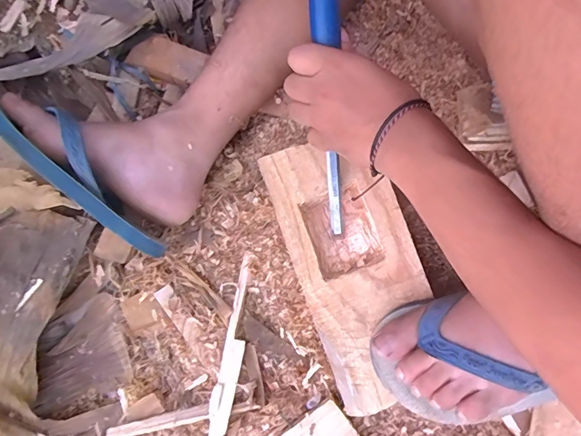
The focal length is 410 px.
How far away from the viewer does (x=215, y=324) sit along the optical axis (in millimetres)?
464

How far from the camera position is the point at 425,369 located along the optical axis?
1.104 ft

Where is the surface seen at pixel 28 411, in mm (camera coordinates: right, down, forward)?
(-299, 221, 471)

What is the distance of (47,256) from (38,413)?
0.195m

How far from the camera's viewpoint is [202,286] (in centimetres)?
45.7

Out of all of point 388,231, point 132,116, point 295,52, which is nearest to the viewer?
point 295,52

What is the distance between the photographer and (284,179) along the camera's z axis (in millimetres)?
407

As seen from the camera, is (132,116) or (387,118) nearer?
(387,118)

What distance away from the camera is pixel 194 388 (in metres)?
0.457

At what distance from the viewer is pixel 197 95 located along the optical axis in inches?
16.70

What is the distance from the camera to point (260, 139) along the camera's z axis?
0.490 metres

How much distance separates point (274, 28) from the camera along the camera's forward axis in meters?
0.417

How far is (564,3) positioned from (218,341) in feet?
1.406

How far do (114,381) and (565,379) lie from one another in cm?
45.8

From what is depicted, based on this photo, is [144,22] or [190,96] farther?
[144,22]

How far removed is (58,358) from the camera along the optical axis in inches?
19.69

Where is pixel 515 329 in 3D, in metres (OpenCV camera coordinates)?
(0.122, 0.060, 0.223)

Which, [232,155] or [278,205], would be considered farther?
[232,155]

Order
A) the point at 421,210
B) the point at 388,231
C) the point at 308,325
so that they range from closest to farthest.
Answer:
the point at 421,210, the point at 388,231, the point at 308,325

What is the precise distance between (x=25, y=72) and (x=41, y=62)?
0.88 inches

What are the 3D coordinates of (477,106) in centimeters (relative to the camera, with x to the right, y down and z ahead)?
(19.2, -11.4, 42.4)

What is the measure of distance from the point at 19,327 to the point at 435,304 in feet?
1.401

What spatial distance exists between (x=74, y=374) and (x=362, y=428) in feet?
1.137
